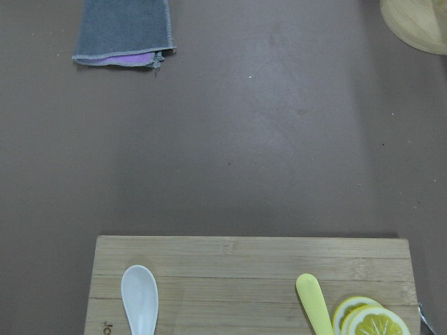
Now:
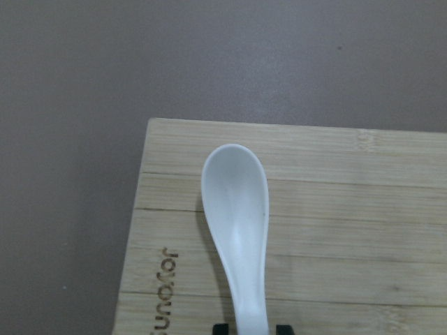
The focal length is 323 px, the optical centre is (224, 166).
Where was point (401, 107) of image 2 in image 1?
[264, 211]
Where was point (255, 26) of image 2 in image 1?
[172, 149]
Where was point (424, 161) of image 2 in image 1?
[262, 259]
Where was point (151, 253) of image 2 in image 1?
[98, 325]
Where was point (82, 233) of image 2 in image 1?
[65, 308]
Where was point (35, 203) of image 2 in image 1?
[38, 290]
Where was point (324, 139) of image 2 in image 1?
[202, 246]
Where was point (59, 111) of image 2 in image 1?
[46, 227]
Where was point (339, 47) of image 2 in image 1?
[229, 163]
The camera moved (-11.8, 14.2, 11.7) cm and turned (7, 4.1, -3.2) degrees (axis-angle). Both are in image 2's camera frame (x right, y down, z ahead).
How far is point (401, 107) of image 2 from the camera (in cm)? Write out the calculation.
Match in image 1: (264, 211)
Lens distortion: small
With the camera's turn undone = (264, 211) rotated by (-7, -4.1, 3.2) degrees = (238, 253)
Parallax in x = 238 - 401 = -163 px
Pixels from centre = 238 - 224 = 14 px
Depth = (focal length * move right - pixels from centre * move ahead) / parallax = (323 * (-11.8) - 14 * 11.7) / (-163) = (-3811.4 - 163.8) / (-163) = -3975.2 / (-163) = 24.4 cm
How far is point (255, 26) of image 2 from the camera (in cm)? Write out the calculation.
Match in image 1: (172, 149)
Lens distortion: small
With the camera's turn undone = (172, 149) rotated by (-7, -4.1, 3.2) degrees = (148, 185)
Parallax in y = 185 - 26 = 159 px
Pixels from centre = 185 - 166 = 19 px
Depth = (focal length * move down - pixels from centre * move ahead) / parallax = (323 * 14.2 - 19 * 11.7) / 159 = (4586.6 - 222.3) / 159 = 4364.3 / 159 = 27.4 cm
